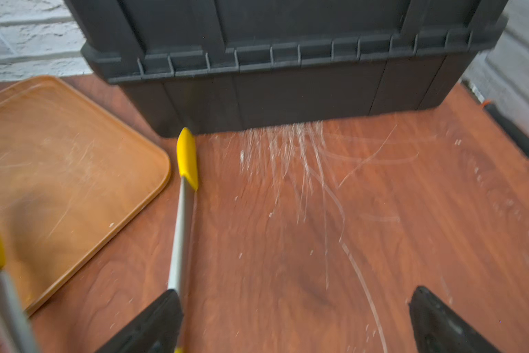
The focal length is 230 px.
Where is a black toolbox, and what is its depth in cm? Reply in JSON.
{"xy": [281, 38], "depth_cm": 20.9}
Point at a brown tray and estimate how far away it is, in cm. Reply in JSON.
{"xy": [49, 164], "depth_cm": 26.9}
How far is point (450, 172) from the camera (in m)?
0.276
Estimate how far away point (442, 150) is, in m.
0.294
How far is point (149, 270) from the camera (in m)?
0.210
